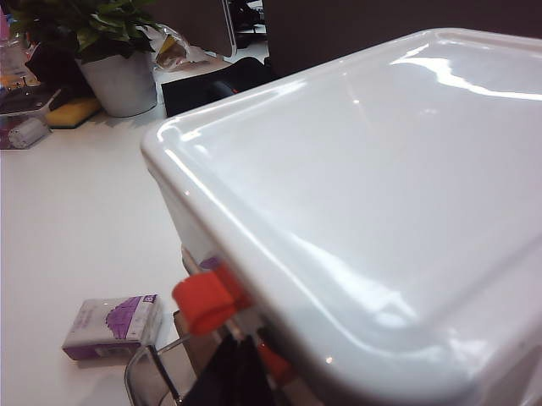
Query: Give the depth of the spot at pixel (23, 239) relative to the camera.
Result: about 53.4cm
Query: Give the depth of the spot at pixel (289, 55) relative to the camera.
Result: about 84.1cm
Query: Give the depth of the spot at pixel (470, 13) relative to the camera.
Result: about 46.1cm
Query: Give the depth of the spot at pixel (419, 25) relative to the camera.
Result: about 52.9cm
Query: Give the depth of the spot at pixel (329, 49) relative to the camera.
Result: about 71.6cm
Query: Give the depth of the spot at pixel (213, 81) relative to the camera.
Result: about 90.7cm
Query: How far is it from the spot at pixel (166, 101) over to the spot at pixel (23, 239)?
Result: about 43.8cm
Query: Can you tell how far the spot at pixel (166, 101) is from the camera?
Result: about 85.7cm
